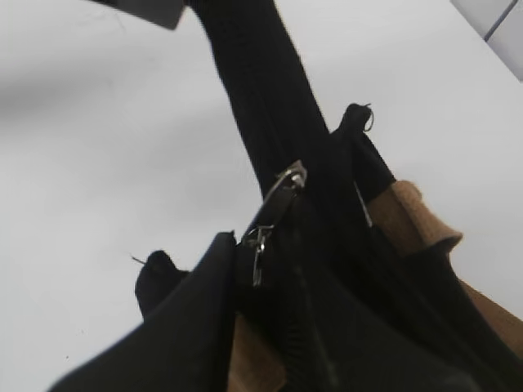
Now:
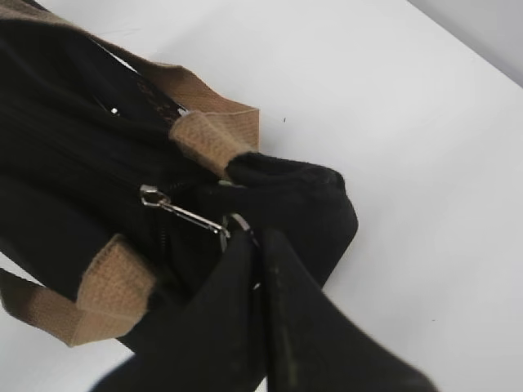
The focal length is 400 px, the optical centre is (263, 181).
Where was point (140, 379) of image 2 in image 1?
on the gripper
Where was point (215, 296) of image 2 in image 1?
on the gripper
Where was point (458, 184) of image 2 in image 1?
out of view
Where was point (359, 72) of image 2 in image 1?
out of view
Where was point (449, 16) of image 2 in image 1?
out of view
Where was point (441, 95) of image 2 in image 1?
out of view
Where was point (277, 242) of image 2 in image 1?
on the gripper
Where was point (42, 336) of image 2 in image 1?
out of view
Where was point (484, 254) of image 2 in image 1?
out of view
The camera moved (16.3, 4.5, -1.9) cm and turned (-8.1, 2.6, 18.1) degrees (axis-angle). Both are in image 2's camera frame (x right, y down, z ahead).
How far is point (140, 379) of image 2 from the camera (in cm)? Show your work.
Same point in image 1: it moves with the camera, so can't triangulate
Depth ≈ 5.6 cm
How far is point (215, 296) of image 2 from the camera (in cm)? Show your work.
Same point in image 1: it moves with the camera, so can't triangulate
Depth ≈ 8.3 cm
